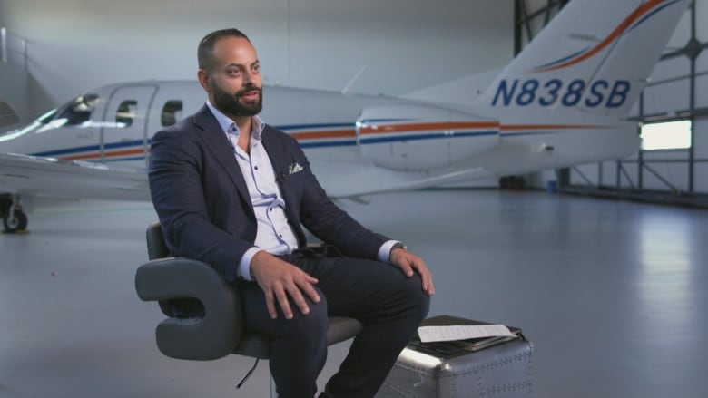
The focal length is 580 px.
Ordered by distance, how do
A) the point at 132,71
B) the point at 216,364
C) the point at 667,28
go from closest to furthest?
the point at 216,364, the point at 667,28, the point at 132,71

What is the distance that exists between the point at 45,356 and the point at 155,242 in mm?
1559

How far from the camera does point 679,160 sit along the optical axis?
43.0 feet

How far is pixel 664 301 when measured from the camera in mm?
4246

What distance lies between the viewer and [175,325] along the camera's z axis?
1.81m

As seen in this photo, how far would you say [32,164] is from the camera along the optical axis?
3232mm

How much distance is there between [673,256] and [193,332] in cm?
593

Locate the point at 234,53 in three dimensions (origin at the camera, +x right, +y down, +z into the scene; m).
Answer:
(-0.39, -0.48, 1.90)

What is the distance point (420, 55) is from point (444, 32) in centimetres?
113

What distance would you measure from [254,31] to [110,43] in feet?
13.3

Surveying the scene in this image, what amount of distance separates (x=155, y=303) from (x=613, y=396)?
3161 mm

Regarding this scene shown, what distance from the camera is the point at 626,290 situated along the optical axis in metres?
4.61

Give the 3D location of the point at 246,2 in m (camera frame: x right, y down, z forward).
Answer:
(-3.13, -5.73, 16.94)

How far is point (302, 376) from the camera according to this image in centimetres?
164

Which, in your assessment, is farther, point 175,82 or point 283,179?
point 175,82

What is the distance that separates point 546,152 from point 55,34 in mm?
14428

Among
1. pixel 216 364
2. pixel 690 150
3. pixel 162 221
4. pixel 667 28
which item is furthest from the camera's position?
pixel 690 150

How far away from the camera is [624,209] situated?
1185 cm

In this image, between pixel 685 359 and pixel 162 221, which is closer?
pixel 162 221

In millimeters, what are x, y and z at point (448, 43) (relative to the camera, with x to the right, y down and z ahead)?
(3058, -5004, 18781)

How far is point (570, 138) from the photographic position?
743 centimetres

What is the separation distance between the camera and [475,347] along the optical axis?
217cm

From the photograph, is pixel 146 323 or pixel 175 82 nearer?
pixel 146 323
